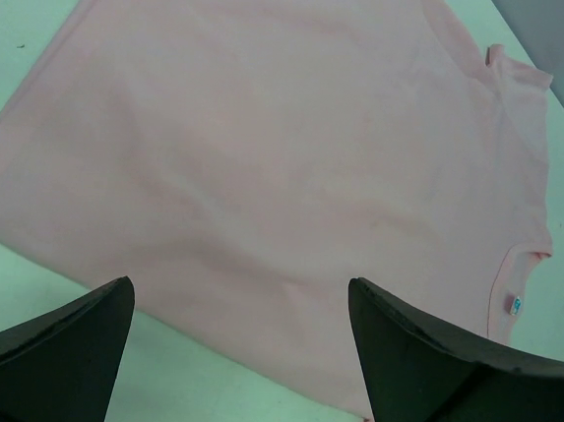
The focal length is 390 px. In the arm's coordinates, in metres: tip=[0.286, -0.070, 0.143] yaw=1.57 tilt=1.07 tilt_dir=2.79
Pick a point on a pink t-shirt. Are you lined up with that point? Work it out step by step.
Pink t-shirt: at (244, 156)
Where the gripper would land if it went straight down: (148, 278)
Gap right in the image ≈ 0.070 m
Gap up in the image ≈ 0.093 m
Image right, in the arm's axes = (cos(yaw), sin(yaw)) = (cos(1.57), sin(1.57)) = (0.001, 1.000)
Image up, in the arm's axes = (-sin(yaw), cos(yaw)) = (-1.000, 0.001)
Move = gap right * image right + gap up * image up = 0.070 * (0.001, 1.000) + 0.093 * (-1.000, 0.001) = (-0.093, 0.070) m
New position = tip + move = (0.286, -0.070) + (-0.093, 0.070) = (0.193, 0.000) m
Length of the move = sqrt((-0.093)^2 + 0.070^2) = 0.116 m
Lined up (within 0.02 m)? 0.116 >= 0.02, so no
